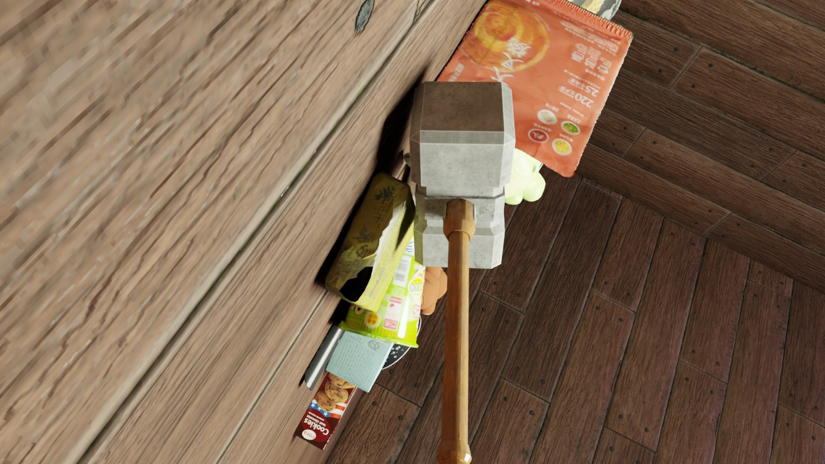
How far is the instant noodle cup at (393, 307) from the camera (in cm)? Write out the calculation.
Opposite edges: (411, 242), (411, 347)
Actual size: about 12.8 cm
Size in the image = 347 - 242 = 105 px
Focal length: about 590 px
Depth = focal length * actual size / size in the image = 590 * 12.8 / 105 = 71.9 cm
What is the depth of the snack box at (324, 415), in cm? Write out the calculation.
Opposite edges: (342, 379), (308, 442)
Actual size: about 11.4 cm
Size in the image = sqrt((342 - 308)^2 + (442 - 379)^2) = 72 px
Depth = focal length * actual size / size in the image = 590 * 11.4 / 72 = 93.4 cm
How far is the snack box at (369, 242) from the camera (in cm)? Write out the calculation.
Opposite edges: (404, 182), (348, 301)
Actual size: about 13.2 cm
Size in the image = sqrt((404 - 348)^2 + (301 - 182)^2) = 132 px
Depth = focal length * actual size / size in the image = 590 * 13.2 / 132 = 59.0 cm
